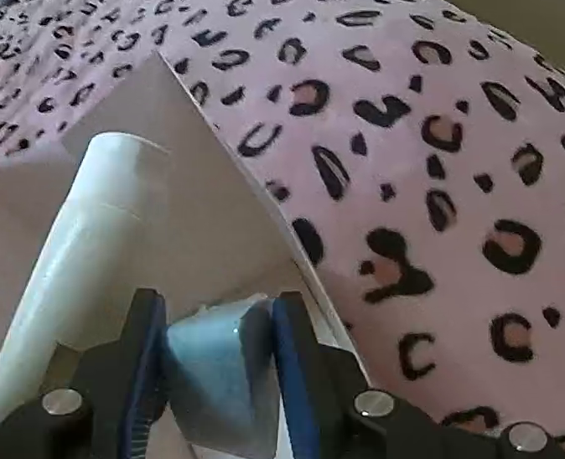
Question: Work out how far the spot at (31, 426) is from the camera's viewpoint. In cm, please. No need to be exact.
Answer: 7

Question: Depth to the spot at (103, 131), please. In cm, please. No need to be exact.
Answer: 18

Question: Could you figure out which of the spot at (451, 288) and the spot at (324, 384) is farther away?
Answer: spot at (451, 288)

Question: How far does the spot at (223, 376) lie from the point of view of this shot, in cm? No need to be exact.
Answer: 10

